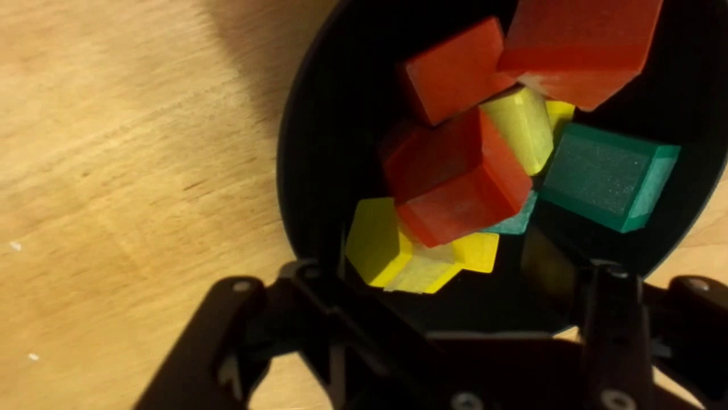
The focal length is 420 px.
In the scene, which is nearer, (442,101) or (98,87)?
(442,101)

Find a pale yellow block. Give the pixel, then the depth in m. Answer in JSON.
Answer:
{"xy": [524, 131], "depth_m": 0.163}

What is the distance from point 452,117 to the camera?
163mm

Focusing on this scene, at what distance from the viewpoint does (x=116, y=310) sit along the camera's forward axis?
0.763 feet

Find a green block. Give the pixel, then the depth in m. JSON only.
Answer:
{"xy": [603, 173], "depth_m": 0.175}

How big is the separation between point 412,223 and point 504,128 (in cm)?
5.2

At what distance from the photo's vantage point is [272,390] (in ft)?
0.905

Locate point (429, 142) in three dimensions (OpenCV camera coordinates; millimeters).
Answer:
(25, -26, 166)

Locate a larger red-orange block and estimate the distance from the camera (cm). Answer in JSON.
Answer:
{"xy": [579, 51], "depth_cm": 13.7}

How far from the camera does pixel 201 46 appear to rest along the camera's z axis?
0.180 metres

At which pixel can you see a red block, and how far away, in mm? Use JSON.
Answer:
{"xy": [455, 188], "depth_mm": 144}

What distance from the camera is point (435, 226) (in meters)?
0.156

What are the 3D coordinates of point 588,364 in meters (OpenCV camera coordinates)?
(0.041, 0.029, 0.077)

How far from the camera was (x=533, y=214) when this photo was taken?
0.221 metres

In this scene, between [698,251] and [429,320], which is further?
[698,251]

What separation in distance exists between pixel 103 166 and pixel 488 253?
18.5 cm

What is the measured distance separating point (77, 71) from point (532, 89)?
18.8 cm

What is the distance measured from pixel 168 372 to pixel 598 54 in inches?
5.83

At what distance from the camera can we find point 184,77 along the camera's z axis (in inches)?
7.26

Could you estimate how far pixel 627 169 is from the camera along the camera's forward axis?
0.169m
